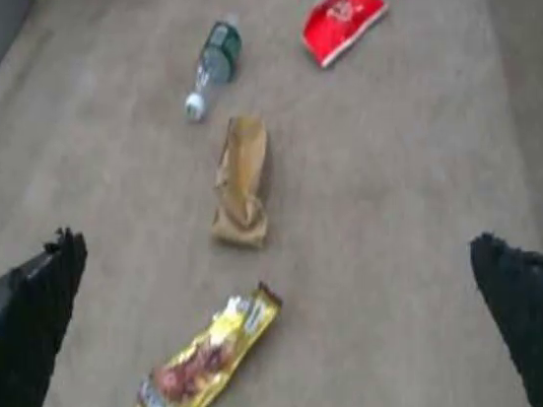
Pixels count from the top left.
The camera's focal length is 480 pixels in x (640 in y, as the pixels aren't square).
| deeper of the spot at pixel (144, 94) and the spot at pixel (432, 304) | the spot at pixel (144, 94) |
| the spot at pixel (245, 64) z-depth | 88cm |
| depth reading for the spot at pixel (478, 168) | 63cm |
| depth at the spot at pixel (400, 282) | 56cm |
| the spot at pixel (231, 195) depth value | 65cm |
| the spot at pixel (425, 358) depth (from camera) | 50cm |
| distance from the spot at pixel (432, 304) to the spot at pixel (425, 358) | 5cm |
